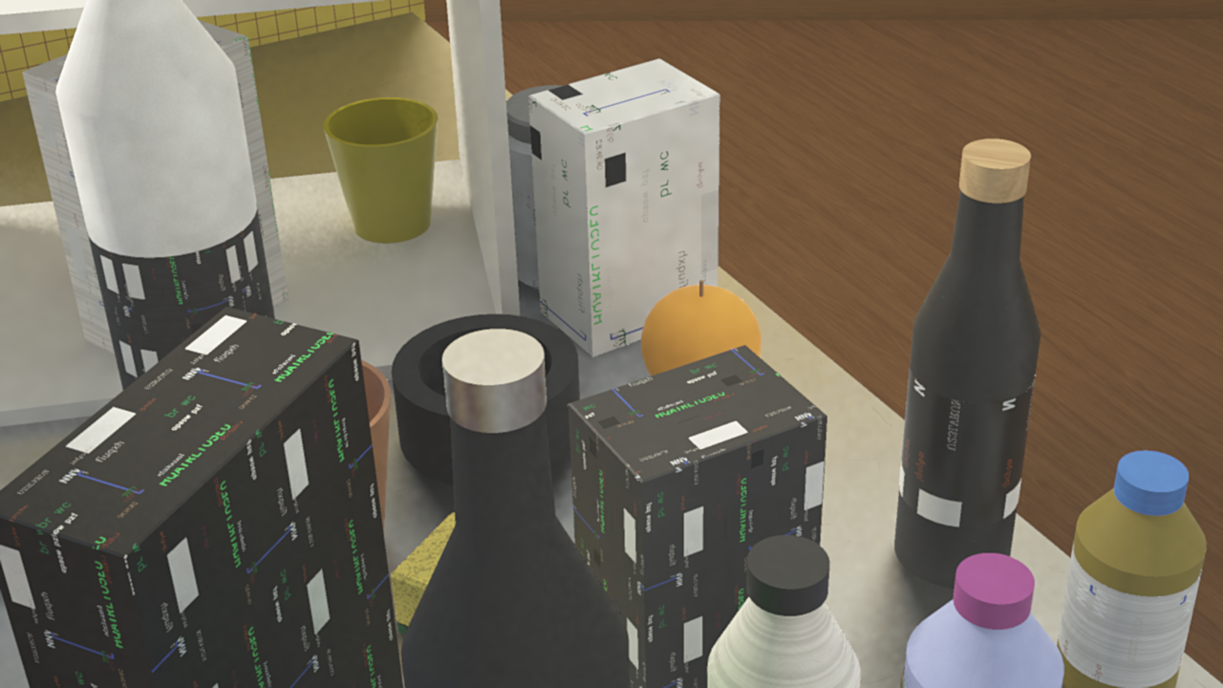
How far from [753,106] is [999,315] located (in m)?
2.028

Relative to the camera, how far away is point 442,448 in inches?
36.14

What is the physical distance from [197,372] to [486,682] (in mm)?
193

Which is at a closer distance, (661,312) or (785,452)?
(785,452)

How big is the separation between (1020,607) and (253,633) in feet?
0.959

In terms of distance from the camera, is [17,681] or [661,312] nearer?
[17,681]

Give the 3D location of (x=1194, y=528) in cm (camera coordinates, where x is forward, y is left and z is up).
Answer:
(74.0, -25.9, -8.2)

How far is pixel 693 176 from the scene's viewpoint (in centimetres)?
101.0

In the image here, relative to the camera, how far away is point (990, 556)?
0.656 m

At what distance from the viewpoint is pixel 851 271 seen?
2.303 meters

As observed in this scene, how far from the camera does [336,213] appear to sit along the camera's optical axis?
3.865 feet

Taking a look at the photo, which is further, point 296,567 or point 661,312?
point 661,312

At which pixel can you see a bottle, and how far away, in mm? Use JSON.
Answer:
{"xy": [970, 378], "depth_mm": 779}

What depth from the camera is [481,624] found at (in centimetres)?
51.8

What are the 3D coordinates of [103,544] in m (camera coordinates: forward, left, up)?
(0.552, 0.169, -0.066)

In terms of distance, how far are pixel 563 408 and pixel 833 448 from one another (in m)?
0.157

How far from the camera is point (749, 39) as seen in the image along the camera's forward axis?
2995 mm

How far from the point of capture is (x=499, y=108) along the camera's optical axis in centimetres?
93.5
